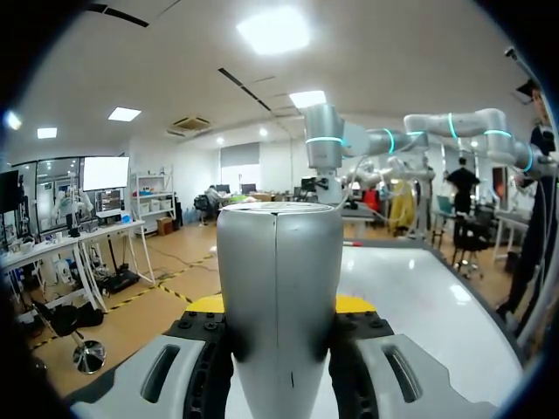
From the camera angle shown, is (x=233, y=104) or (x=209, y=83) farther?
(x=233, y=104)

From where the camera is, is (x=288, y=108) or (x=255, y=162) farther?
(x=255, y=162)

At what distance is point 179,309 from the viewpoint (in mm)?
1299

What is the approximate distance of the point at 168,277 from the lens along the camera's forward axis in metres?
1.84

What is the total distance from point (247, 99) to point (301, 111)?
122.3 cm

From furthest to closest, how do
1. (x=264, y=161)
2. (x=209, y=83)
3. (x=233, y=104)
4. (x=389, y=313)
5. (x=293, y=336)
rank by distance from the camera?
(x=264, y=161), (x=233, y=104), (x=209, y=83), (x=389, y=313), (x=293, y=336)

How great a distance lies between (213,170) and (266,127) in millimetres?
2403

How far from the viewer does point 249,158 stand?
17.178ft

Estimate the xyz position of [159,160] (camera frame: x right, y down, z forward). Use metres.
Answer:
(-3.302, -1.492, 3.942)

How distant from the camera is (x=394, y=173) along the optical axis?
136.1 centimetres

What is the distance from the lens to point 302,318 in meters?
0.07

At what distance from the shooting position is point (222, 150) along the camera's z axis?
544.8 centimetres

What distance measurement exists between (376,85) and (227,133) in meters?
3.72

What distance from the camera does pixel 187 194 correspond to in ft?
15.87

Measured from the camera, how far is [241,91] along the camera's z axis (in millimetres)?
2441

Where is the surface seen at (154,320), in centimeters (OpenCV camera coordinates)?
(-107.7, 86.9, 107.0)

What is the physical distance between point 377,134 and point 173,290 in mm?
2119
